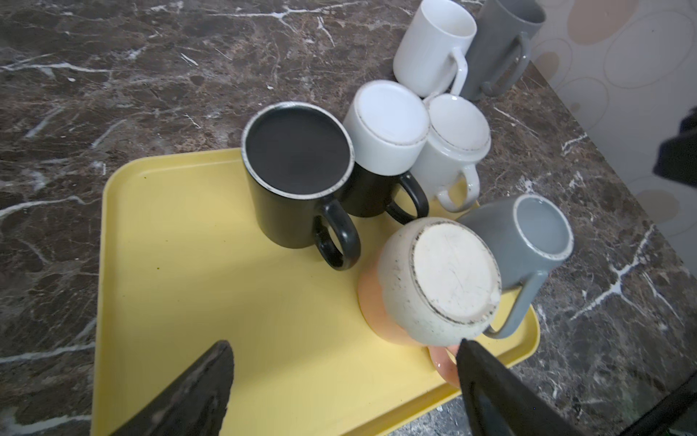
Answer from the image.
<question>closest to cam between point [545, 209] and the cream-and-peach mug at [448, 271]?</question>
<answer>The cream-and-peach mug at [448, 271].</answer>
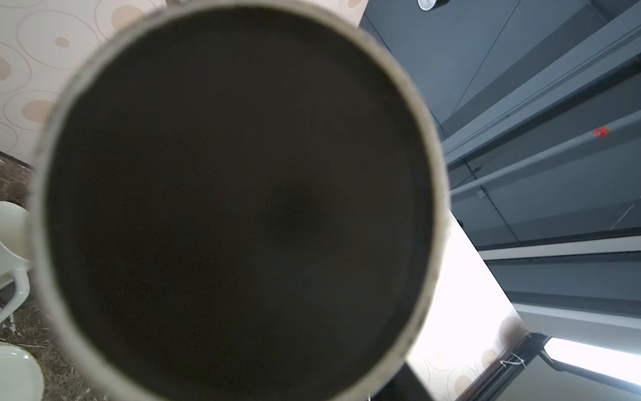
<question>closest to cam between point [566, 72] and point [477, 43]?</question>
<answer>Point [566, 72].</answer>
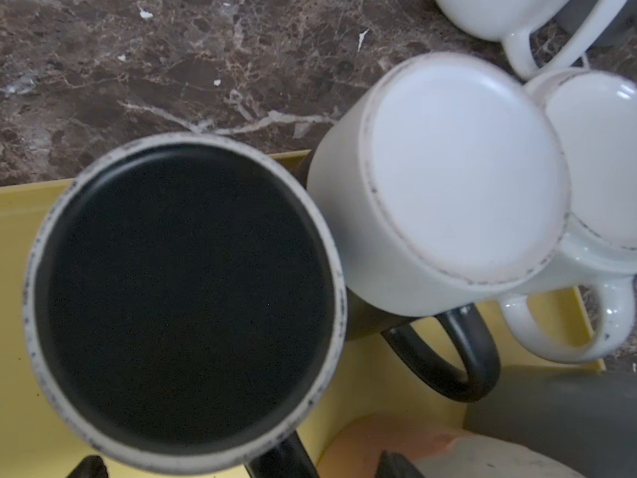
<question>closest to cam between the black mug at [184, 305] and point [200, 47]?</question>
<answer>The black mug at [184, 305].</answer>
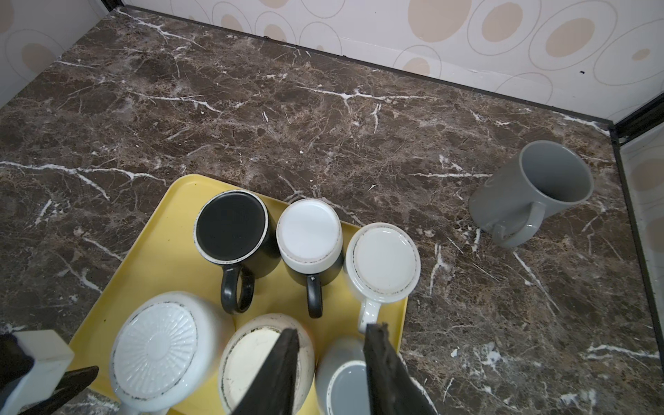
<question>closest to cam between the grey mug at [341, 381] and point [434, 272]?</question>
<answer>The grey mug at [341, 381].</answer>
